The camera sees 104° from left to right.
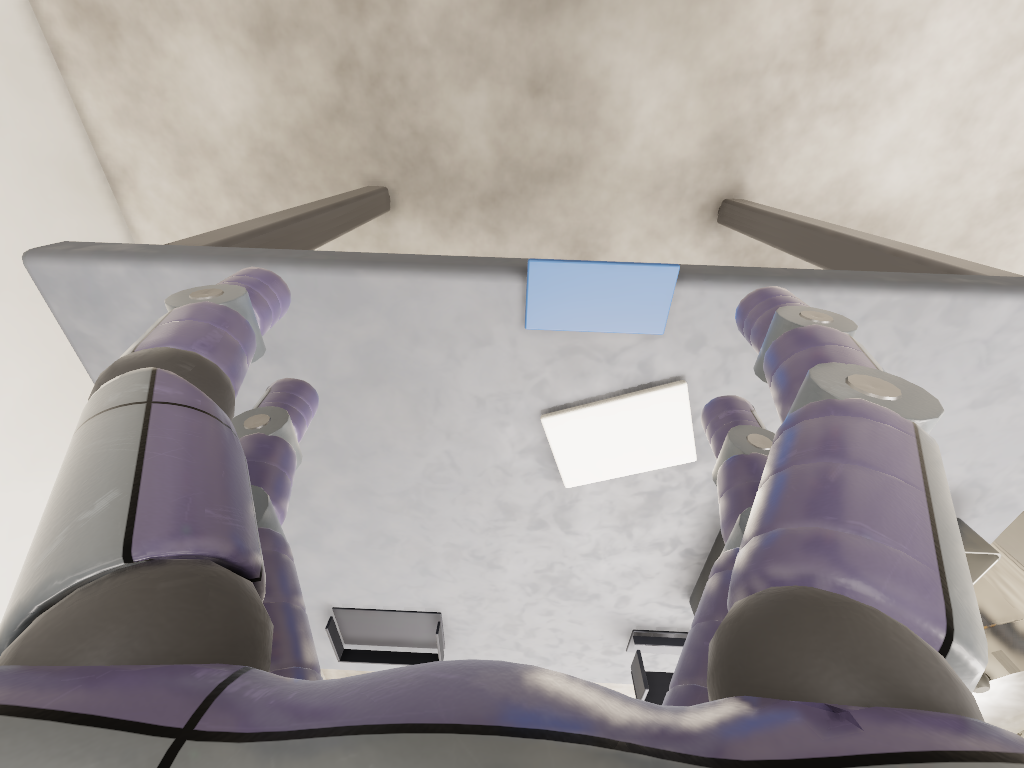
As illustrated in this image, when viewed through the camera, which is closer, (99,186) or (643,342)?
(643,342)

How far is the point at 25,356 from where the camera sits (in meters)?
0.883

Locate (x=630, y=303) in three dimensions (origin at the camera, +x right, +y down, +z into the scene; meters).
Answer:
(0.098, -0.066, 0.333)

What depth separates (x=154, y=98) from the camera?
0.947m

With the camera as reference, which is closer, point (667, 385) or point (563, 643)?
point (667, 385)

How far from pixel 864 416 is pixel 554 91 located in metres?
1.079

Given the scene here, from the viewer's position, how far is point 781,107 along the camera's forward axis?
3.010 ft

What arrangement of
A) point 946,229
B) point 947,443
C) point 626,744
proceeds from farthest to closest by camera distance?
point 946,229
point 947,443
point 626,744

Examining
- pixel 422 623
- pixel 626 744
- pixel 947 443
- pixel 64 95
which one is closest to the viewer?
pixel 626 744

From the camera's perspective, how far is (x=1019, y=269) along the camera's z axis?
108.3 centimetres

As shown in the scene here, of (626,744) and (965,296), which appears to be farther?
(965,296)

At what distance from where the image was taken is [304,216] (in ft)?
2.105

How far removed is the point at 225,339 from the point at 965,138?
150.6 centimetres

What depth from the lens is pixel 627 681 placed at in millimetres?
677

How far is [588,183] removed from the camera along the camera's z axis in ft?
3.312

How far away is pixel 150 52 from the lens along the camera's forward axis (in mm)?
902

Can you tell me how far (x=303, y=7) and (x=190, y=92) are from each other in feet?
1.110

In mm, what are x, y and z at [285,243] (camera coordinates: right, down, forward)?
(-330, -205, 589)

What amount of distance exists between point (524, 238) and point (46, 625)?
44.33 inches

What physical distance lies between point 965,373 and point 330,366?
22.77 inches

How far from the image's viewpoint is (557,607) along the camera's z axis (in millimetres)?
572

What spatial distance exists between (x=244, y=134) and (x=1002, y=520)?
4.965 ft

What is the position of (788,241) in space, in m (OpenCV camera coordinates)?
(0.515, -0.266, 0.753)
